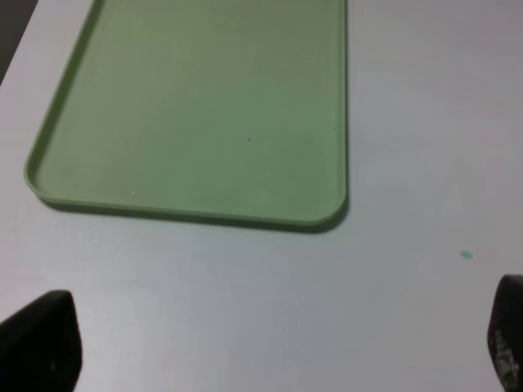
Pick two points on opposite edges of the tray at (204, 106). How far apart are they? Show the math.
True size ≈ 26.3 cm
Opposite edges: (46, 115), (346, 115)
Size in the image = 346 − 46 = 300 px
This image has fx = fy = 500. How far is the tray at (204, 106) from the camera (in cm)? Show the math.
Depth = focal length × true size ÷ size in the image = 500 × 26.3 ÷ 300 = 43.8 cm
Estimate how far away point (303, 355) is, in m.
0.334
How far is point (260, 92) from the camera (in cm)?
46.1
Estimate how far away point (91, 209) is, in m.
0.388
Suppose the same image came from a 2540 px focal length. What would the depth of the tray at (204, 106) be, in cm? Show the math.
Depth = focal length × true size ÷ size in the image = 2540 × 26.3 ÷ 300 = 222.7 cm
